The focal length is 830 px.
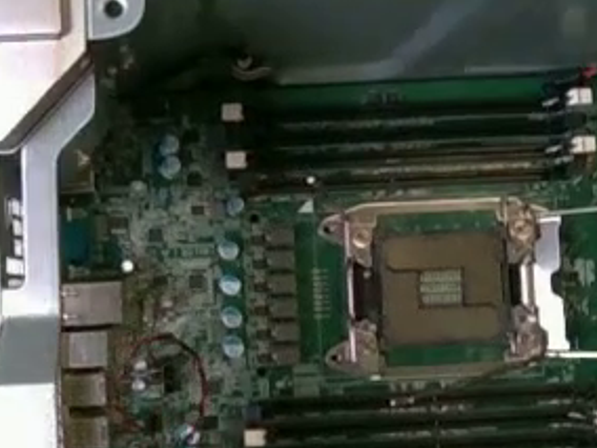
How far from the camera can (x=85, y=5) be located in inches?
8.33

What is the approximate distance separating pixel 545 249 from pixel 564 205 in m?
0.03

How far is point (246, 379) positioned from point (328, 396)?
0.04 meters

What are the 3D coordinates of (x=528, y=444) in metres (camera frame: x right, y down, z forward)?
(0.096, 0.094, 0.367)

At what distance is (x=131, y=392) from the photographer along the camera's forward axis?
34.4cm

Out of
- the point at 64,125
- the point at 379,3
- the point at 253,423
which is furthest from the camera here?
the point at 253,423

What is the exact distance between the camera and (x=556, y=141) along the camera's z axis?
15.07 inches

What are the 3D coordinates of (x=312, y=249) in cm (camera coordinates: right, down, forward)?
(0.5, 1.1, 36.7)

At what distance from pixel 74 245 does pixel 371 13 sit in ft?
0.52

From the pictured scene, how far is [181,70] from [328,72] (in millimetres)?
69

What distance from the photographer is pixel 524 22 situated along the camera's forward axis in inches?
12.23

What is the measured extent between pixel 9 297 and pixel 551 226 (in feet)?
0.80

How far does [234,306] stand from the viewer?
1.177ft

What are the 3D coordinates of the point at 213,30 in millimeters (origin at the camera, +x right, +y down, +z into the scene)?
(-28, -62, 268)

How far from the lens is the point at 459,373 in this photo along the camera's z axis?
1.218ft

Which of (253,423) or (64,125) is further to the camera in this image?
(253,423)

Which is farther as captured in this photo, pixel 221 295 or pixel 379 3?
pixel 221 295

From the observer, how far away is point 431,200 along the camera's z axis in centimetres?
37.8

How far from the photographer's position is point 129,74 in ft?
1.04

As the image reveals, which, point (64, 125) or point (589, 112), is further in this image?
point (589, 112)

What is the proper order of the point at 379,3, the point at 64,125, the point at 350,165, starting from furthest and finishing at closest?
1. the point at 350,165
2. the point at 379,3
3. the point at 64,125

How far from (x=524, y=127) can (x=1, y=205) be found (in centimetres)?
24.6

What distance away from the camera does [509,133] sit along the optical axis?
0.38 metres
